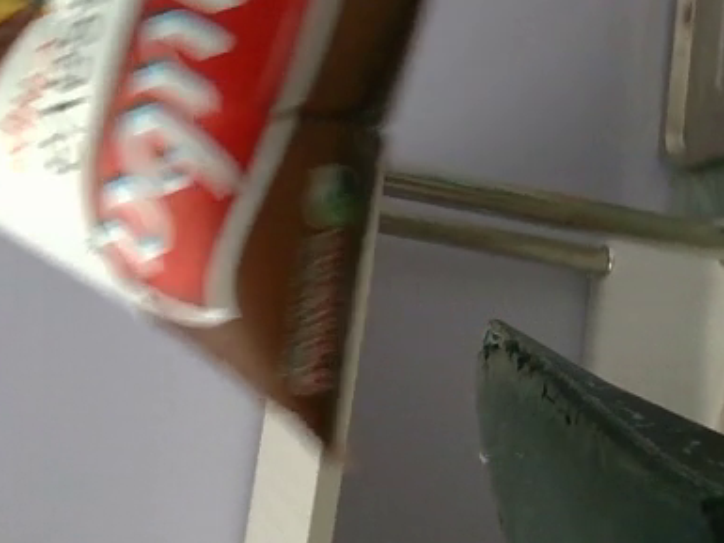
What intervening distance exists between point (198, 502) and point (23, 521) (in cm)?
14.1

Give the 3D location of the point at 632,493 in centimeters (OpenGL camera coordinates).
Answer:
(2.8, -2.3, -9.0)

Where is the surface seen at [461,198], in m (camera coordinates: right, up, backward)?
(0.064, 0.049, -0.546)

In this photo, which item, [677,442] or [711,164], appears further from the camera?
[711,164]

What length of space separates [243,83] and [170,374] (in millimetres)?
504

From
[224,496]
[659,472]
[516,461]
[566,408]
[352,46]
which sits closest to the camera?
[659,472]

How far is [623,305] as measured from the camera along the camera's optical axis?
72.4 cm

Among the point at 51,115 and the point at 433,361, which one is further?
the point at 433,361

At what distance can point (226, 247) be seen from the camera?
0.21m

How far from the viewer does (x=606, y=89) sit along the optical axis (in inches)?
31.77

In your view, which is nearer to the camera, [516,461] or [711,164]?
[516,461]

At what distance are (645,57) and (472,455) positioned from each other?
422 mm

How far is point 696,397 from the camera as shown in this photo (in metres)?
0.62

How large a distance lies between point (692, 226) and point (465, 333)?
0.725 ft

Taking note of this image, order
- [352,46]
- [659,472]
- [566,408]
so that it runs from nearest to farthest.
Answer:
[659,472] < [566,408] < [352,46]

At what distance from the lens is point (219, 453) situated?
678 millimetres

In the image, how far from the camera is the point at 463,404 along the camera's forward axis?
0.74 m

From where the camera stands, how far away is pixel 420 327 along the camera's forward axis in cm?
73.2

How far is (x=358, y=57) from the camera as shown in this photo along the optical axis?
21.0cm

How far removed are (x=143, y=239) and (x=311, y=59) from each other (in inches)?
2.58

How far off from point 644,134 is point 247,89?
0.69 meters

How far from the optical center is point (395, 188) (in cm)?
53.1

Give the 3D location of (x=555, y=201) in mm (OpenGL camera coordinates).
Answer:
(128, 48, -565)
